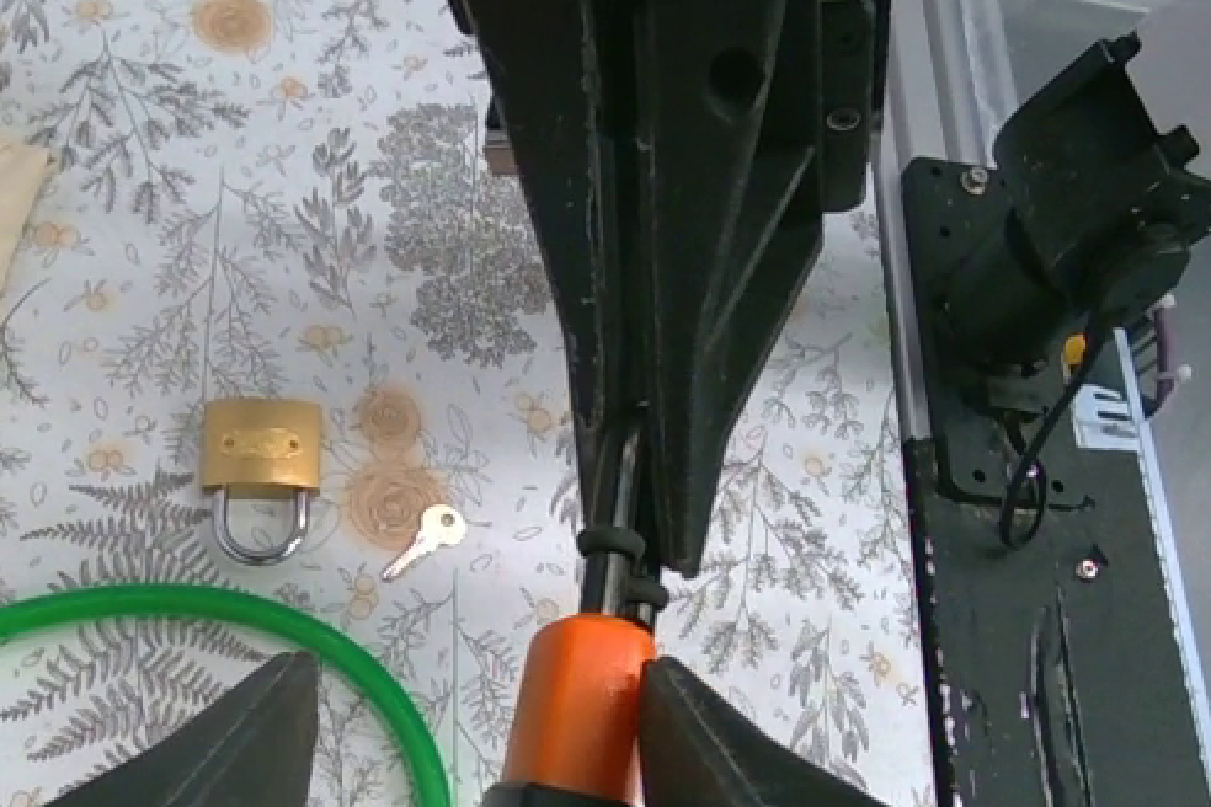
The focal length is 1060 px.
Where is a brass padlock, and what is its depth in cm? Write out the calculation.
Location: (259, 466)
Edges: (200, 479), (318, 484)
Size in pixels = sqrt((318 - 200)**2 + (484 - 479)**2) = 118 px
True size ~ 4.7 cm
Depth = focal length * true size / size in pixels = 1060 * 4.7 / 118 = 42.2 cm
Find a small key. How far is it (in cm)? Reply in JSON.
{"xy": [439, 530], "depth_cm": 45.0}
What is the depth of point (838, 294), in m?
0.533
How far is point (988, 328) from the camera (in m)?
0.496
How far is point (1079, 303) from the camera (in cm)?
45.1
